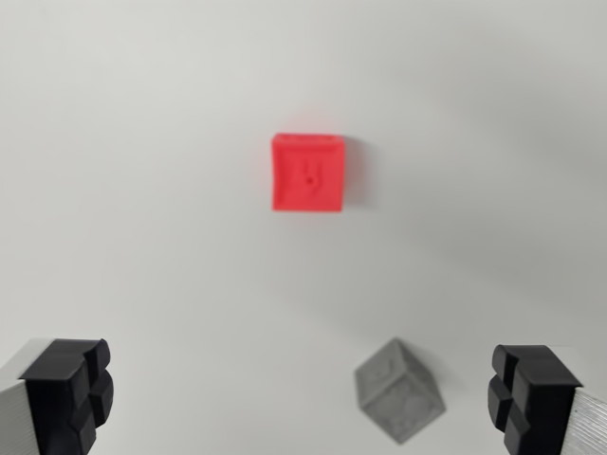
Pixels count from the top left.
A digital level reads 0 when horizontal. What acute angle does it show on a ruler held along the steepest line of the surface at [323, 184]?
8 deg.
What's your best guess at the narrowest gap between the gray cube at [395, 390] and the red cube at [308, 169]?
14.7 cm.
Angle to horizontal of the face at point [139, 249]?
0 deg.
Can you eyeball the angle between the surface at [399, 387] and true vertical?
87 deg.
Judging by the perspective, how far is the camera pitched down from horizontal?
74 deg.
